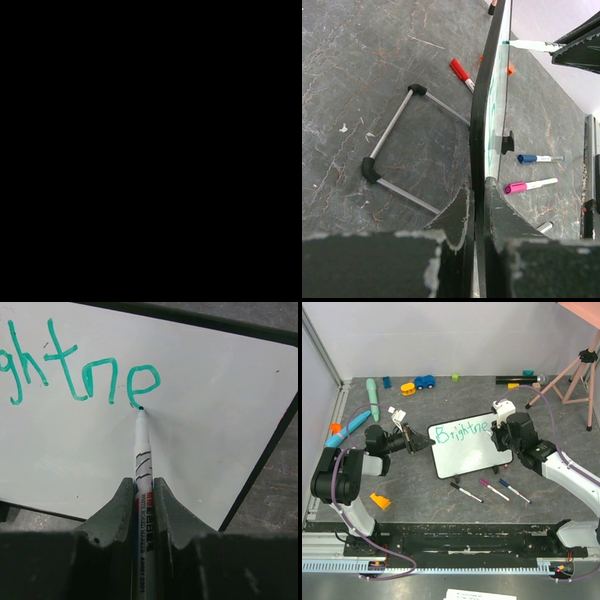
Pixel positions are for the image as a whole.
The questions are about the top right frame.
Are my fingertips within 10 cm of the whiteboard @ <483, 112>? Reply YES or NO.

YES

